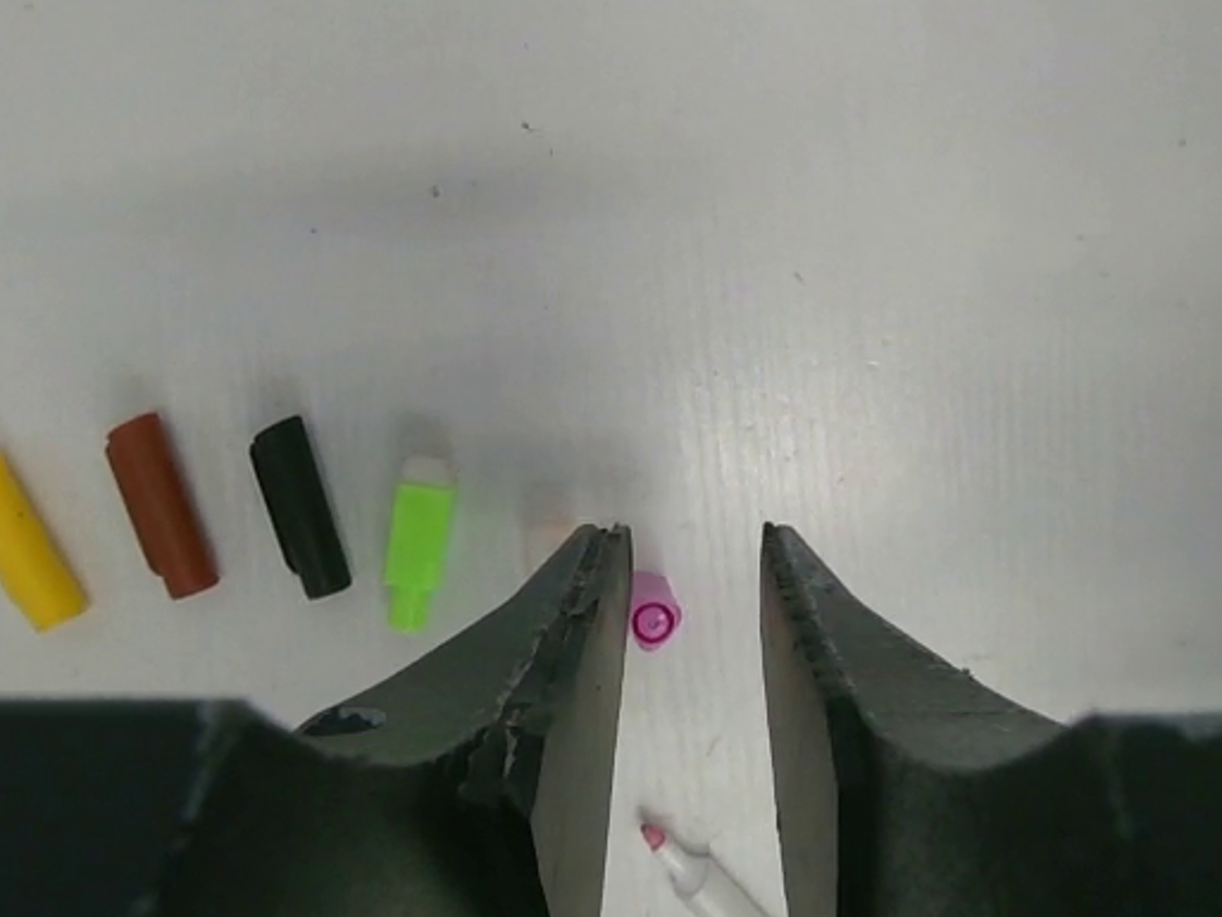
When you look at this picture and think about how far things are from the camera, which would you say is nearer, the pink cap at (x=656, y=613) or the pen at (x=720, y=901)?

the pink cap

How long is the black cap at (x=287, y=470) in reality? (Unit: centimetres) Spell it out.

four centimetres

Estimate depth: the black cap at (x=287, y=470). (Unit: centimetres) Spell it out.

twenty-one centimetres

